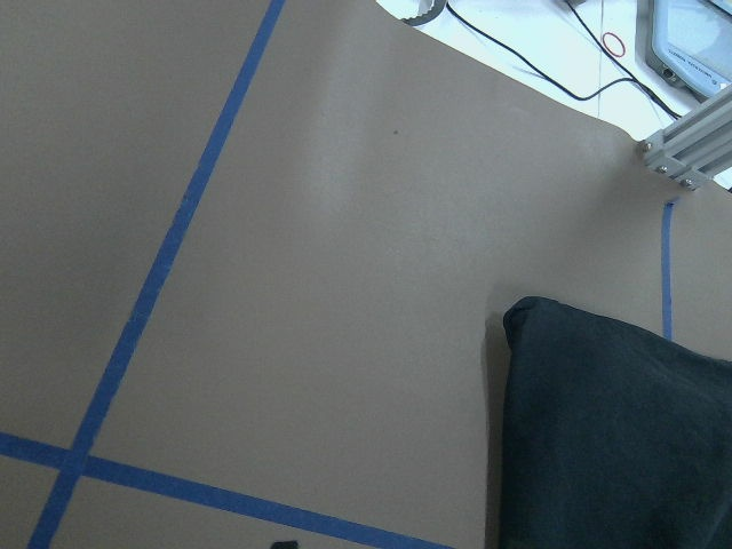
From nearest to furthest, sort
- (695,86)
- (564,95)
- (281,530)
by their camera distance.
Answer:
(281,530) < (564,95) < (695,86)

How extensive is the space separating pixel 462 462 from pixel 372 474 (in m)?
0.06

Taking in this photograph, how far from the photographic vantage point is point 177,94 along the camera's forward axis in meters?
0.36

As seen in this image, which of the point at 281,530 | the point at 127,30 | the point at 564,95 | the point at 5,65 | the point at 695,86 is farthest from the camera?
the point at 695,86

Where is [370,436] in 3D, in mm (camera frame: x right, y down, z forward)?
(2, 99, 330)

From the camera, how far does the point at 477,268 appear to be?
40.5cm

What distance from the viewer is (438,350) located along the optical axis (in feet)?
1.21

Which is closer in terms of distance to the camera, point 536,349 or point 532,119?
point 536,349

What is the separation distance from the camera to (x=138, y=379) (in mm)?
293

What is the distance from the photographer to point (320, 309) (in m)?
0.35

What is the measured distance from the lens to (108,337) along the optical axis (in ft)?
0.97

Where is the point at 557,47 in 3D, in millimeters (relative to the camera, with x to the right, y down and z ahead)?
(254, -306, 707)

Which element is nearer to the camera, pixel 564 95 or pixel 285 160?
pixel 285 160

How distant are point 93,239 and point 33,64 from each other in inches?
4.86

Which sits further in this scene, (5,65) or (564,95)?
(564,95)

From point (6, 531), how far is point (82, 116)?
23.6cm

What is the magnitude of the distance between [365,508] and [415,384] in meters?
0.08

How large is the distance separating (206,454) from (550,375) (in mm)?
244

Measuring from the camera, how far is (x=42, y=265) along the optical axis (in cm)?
29.5

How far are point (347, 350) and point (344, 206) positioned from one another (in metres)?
0.10

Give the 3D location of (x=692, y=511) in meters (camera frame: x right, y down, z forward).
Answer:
(0.232, 0.167, 0.376)

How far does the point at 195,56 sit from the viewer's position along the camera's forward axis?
1.232 ft

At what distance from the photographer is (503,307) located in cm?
40.2
